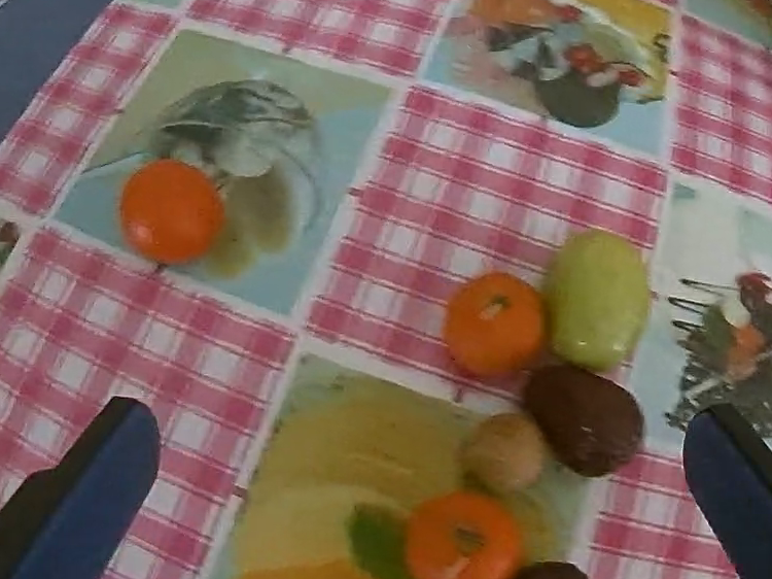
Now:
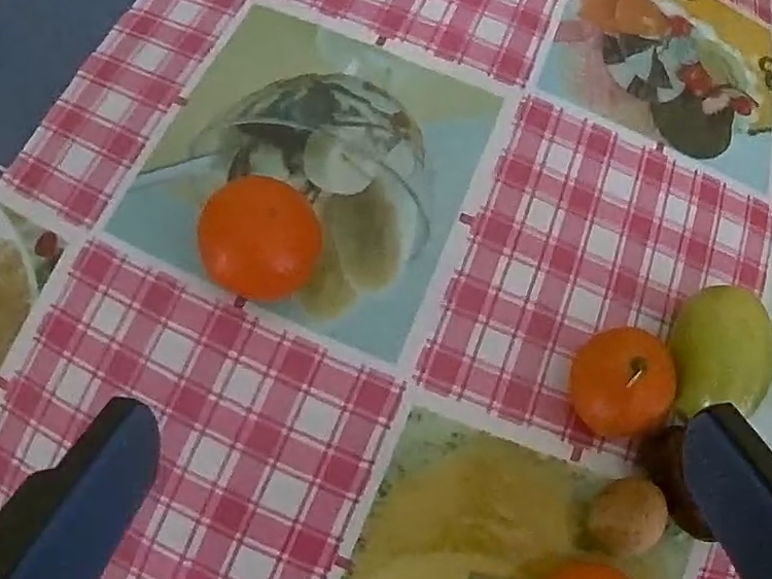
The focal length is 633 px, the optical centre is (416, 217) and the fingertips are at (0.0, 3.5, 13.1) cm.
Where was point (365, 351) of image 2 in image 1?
[262, 306]
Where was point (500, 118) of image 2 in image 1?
[389, 106]
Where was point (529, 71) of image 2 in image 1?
[417, 64]
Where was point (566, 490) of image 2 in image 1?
[447, 428]
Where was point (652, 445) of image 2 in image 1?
[532, 387]
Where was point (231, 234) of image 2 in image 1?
[148, 212]
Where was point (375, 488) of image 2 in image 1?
[269, 425]
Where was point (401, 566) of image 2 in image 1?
[293, 496]
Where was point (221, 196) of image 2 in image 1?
[139, 180]
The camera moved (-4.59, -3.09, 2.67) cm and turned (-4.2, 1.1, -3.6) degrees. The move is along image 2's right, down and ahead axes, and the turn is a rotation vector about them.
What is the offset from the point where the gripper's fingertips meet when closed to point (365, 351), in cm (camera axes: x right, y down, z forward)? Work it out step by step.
In image 1: (262, 306)
Lens distortion: small
Corrected for the turn = (262, 306) rotated by (4.2, -1.1, 3.6) degrees = (246, 249)
Shift in x = 246 - 365 = -119 px
Pixels from centre = 246 - 416 = -170 px
Depth = (focal length × move right - pixels from centre × move ahead) / shift = (633 × (-4.59) - (-170) × 2.67) / (-119) = (-2905.47 - (-453.9)) / (-119) = -2451.57 / (-119) = 20.6 cm
Right of the camera = (x - centre x) × depth / focal length = (365 - 416) × 20.6 / 633 = -1.7 cm
Down from the camera = (y - centre y) × depth / focal length = (351 - 217) × 20.6 / 633 = 4.4 cm
Offset = (right, down, depth) - fingertips = (-1.7, 4.4, 20.6) - (0.0, 3.5, 13.1) = (-1.7, 0.9, 7.5) cm
If I closed now, would that point be between the fingertips? no
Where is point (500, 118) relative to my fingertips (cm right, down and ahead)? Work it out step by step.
In image 1: (389, 106)
Lens distortion: small
Corrected for the turn = (389, 106) rotated by (4.2, -1.1, 3.6) degrees = (385, 55)
Shift in x = 385 - 500 = -115 px
Pixels from centre = 385 - 416 = -31 px
Depth = (focal length × move right - pixels from centre × move ahead) / shift = (633 × (-4.59) - (-31) × 2.67) / (-115) = (-2905.47 - (-82.77)) / (-115) = -2822.7 / (-115) = 24.5 cm
Right of the camera = (x - centre x) × depth / focal length = (500 - 416) × 24.5 / 633 = 3.3 cm
Down from the camera = (y - centre y) × depth / focal length = (118 - 217) × 24.5 / 633 = -3.8 cm
Offset = (right, down, depth) - fingertips = (3.3, -3.8, 24.5) - (0.0, 3.5, 13.1) = (3.3, -7.3, 11.4) cm
If I closed now, would that point be between the fingertips? no
